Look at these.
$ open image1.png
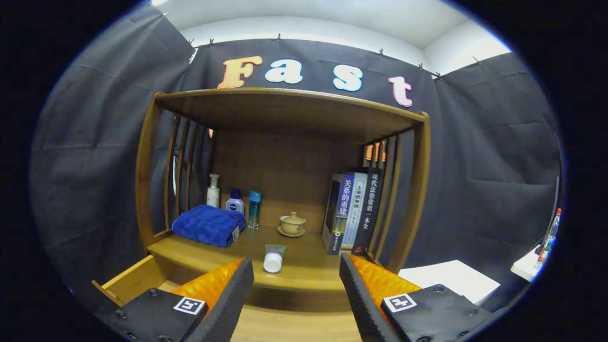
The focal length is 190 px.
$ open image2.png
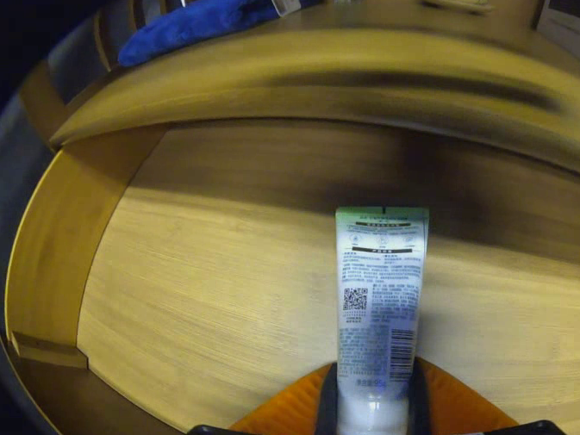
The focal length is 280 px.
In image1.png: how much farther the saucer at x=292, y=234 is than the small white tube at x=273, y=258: 21.7 cm
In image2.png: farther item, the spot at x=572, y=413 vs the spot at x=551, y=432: The spot at x=572, y=413
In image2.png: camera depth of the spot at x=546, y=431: 3.0 cm
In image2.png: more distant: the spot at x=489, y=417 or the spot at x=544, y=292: The spot at x=544, y=292
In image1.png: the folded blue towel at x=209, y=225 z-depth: 42.5 cm
